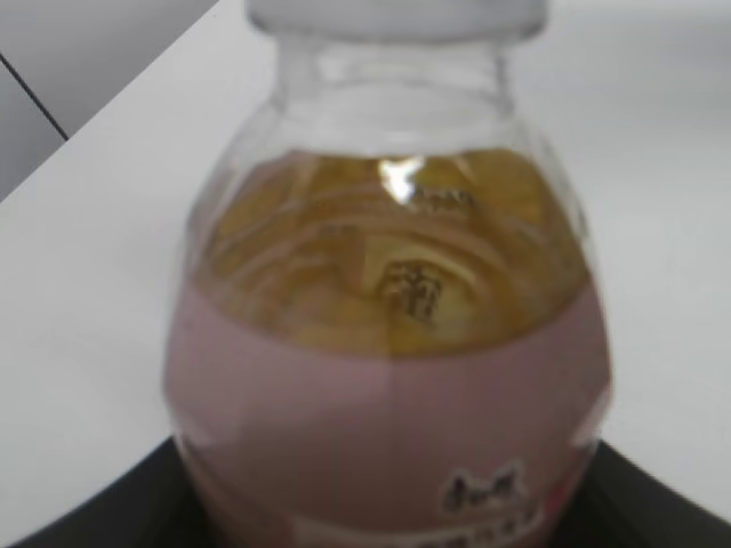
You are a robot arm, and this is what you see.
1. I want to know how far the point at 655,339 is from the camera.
approximately 231 mm
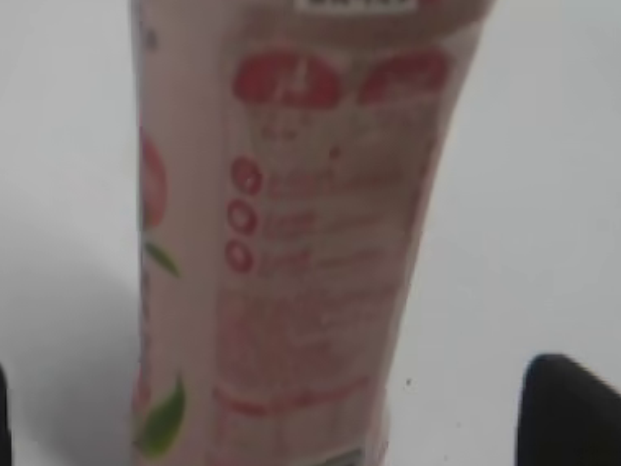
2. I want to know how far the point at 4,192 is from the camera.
approximately 272 mm
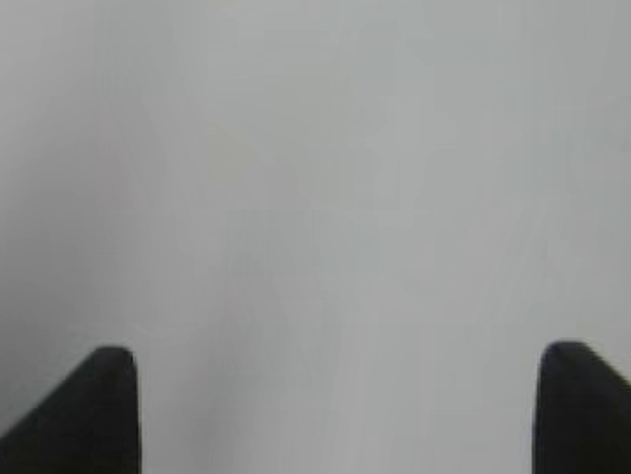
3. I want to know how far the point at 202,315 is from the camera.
approximately 312 mm
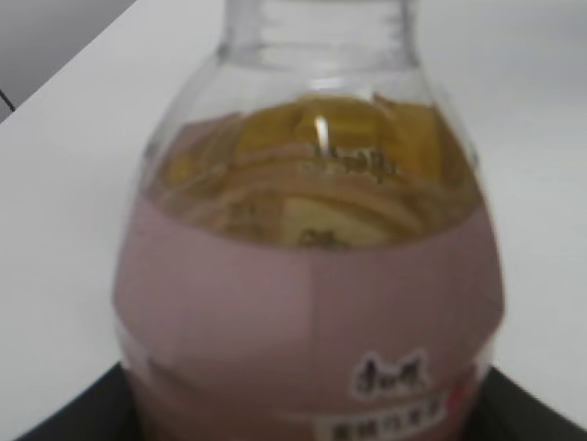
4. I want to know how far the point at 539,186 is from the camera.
approximately 268 mm
